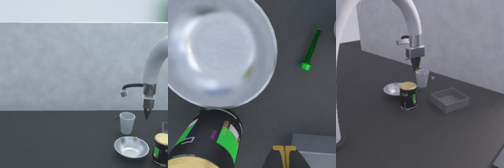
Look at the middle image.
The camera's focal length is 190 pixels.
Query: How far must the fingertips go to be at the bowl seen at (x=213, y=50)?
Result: 16.1 cm
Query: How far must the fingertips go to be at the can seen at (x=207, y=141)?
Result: 9.7 cm
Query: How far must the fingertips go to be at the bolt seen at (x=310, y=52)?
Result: 13.8 cm
